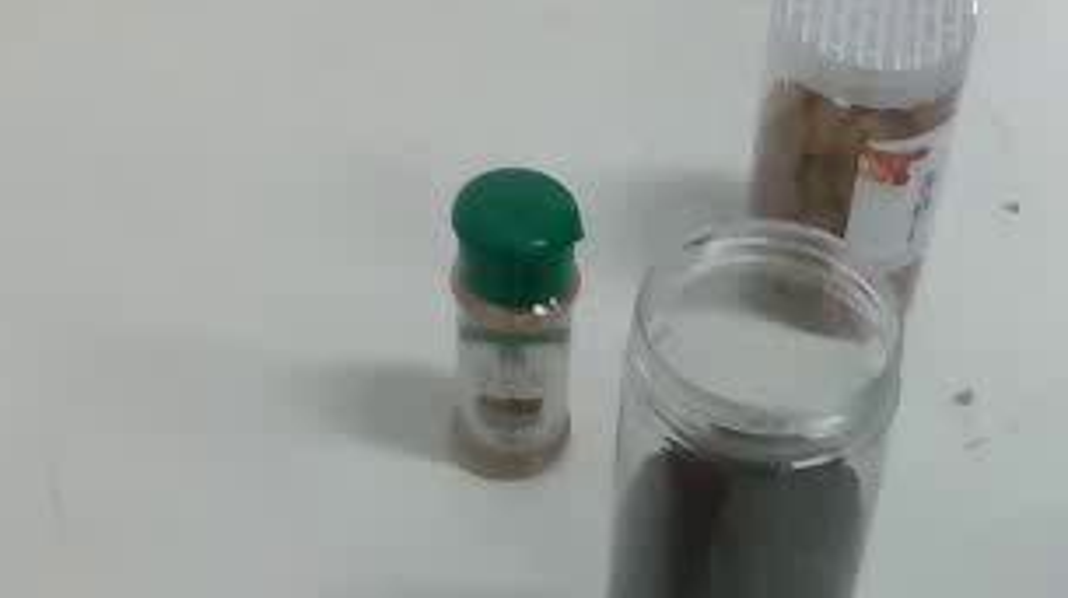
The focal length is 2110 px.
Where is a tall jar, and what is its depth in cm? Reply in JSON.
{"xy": [761, 351], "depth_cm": 46.4}
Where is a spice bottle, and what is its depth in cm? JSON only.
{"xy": [512, 211], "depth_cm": 59.6}
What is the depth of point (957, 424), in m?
0.698
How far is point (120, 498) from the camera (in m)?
0.644
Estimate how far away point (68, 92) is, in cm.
75.5
